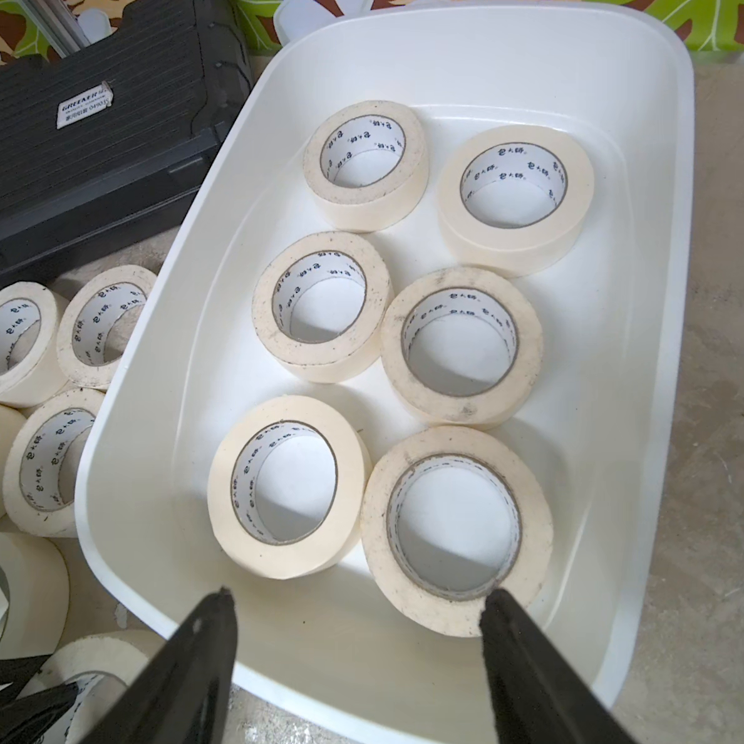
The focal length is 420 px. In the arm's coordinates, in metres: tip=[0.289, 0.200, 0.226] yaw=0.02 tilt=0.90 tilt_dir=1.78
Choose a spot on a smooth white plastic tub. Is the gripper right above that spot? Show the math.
Smooth white plastic tub: at (582, 69)
Spot straight below the gripper: (421, 590)
Gap right in the picture ≈ 0.148 m
Gap up in the picture ≈ 0.351 m
Picture right, in the arm's axes = (cos(yaw), sin(yaw)) = (cos(0.02), sin(0.02)) = (1.000, 0.020)
Picture up, in the arm's axes = (-sin(yaw), cos(yaw)) = (-0.020, 1.000)
Move = gap right × picture right + gap up × picture up = 0.148 × (1.000, 0.020) + 0.351 × (-0.020, 1.000) = (0.141, 0.354) m
New position = tip + move = (0.289, 0.200) + (0.141, 0.354) = (0.430, 0.554) m
Distance to move = √(0.141² + 0.354²) = 0.381 m
Lined up (within 0.02 m)? 0.381 ≥ 0.02, so no
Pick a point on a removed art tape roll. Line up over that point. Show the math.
Removed art tape roll: at (444, 609)
Spot straight below the gripper: (421, 590)
Gap right in the picture ≈ 0.013 m
Gap up in the picture ≈ -0.009 m
Picture right, in the arm's axes = (cos(yaw), sin(yaw)) = (cos(0.02), sin(0.02)) = (1.000, 0.020)
Picture up, in the arm's axes = (-sin(yaw), cos(yaw)) = (-0.020, 1.000)
Move = gap right × picture right + gap up × picture up = 0.013 × (1.000, 0.020) + (-0.009) × (-0.020, 1.000) = (0.013, -0.009) m
New position = tip + move = (0.289, 0.200) + (0.013, -0.009) = (0.302, 0.191) m
Distance to move = √(0.013² + (-0.009)²) = 0.016 m
Lined up before moving (within 0.02 m)? 0.016 < 0.02, so yes
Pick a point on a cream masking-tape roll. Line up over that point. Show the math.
Cream masking-tape roll: at (515, 183)
Spot straight below the gripper: (421, 590)
Gap right in the picture ≈ 0.097 m
Gap up in the picture ≈ 0.307 m
Picture right, in the arm's axes = (cos(yaw), sin(yaw)) = (cos(0.02), sin(0.02)) = (1.000, 0.020)
Picture up, in the arm's axes = (-sin(yaw), cos(yaw)) = (-0.020, 1.000)
Move = gap right × picture right + gap up × picture up = 0.097 × (1.000, 0.020) + 0.307 × (-0.020, 1.000) = (0.091, 0.309) m
New position = tip + move = (0.289, 0.200) + (0.091, 0.309) = (0.380, 0.509) m
Distance to move = √(0.091² + 0.309²) = 0.322 m
Lined up before moving (within 0.02 m)? 0.322 ≥ 0.02, so no
